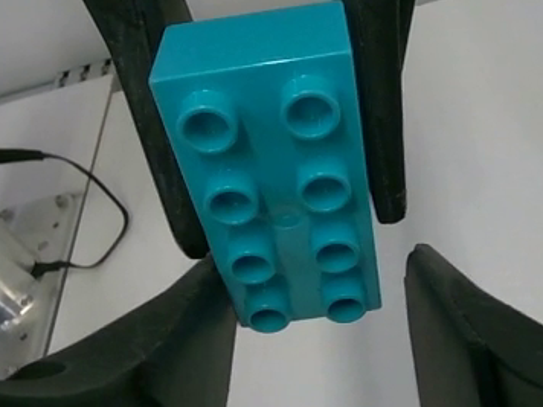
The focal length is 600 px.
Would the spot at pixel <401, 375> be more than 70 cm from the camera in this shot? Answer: No.
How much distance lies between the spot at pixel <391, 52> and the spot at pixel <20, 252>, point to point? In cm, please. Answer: Around 50.0 cm.
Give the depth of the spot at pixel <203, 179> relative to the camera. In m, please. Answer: About 0.101 m from the camera.
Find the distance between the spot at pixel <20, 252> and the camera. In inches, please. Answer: I'd say 21.3 in.
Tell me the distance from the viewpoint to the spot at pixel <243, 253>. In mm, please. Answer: I'd say 107 mm.
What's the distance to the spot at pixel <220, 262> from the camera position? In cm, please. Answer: Looks like 11.4 cm.
